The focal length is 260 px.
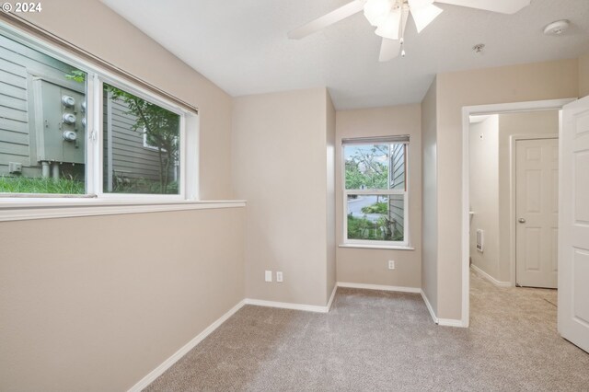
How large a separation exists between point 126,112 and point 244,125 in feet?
4.42

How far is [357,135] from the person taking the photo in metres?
3.68

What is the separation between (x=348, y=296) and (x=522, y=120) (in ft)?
11.3

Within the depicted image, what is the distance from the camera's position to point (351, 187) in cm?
382

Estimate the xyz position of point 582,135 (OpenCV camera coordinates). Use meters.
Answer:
(2.36, -0.49, 2.10)

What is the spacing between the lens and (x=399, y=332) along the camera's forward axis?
7.92 ft

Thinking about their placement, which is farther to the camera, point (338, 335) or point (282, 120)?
point (282, 120)

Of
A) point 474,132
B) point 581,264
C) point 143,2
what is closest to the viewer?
point 143,2

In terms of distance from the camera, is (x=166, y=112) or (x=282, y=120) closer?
(x=166, y=112)

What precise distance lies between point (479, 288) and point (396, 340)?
2.09 m

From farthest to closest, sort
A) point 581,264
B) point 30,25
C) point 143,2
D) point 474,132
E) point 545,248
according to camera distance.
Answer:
point 474,132 → point 545,248 → point 581,264 → point 143,2 → point 30,25

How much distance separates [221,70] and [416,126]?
102 inches

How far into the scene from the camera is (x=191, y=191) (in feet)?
8.45

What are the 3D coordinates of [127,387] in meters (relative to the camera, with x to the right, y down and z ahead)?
(-1.06, 1.21, 1.62)

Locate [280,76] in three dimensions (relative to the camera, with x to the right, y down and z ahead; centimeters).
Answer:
(-15, -122, 263)

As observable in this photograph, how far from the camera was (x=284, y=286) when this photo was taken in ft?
9.82

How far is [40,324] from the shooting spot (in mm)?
1207

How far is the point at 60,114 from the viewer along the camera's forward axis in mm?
1563

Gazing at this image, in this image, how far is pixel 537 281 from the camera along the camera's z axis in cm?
351

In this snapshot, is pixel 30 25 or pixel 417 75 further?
pixel 417 75

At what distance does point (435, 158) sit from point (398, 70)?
96 cm

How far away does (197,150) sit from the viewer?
257 cm

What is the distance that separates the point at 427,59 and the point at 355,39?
0.77m
